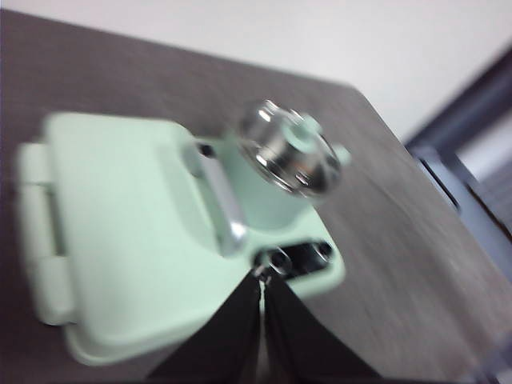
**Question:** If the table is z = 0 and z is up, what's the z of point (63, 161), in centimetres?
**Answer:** Approx. 8.9 cm.

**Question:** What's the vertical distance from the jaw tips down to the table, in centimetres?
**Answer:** Approx. 29.1 cm.

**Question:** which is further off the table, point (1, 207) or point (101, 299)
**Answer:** Point (101, 299).

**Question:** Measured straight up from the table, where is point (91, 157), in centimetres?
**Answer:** Approx. 9.0 cm.

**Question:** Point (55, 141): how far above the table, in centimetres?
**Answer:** Approx. 8.7 cm.

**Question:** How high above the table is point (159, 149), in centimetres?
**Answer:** Approx. 9.0 cm.

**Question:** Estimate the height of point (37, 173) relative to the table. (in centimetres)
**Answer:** Approx. 8.0 cm.

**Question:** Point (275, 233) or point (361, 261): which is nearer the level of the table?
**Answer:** Point (361, 261).

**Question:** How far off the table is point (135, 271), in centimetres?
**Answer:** Approx. 8.9 cm.

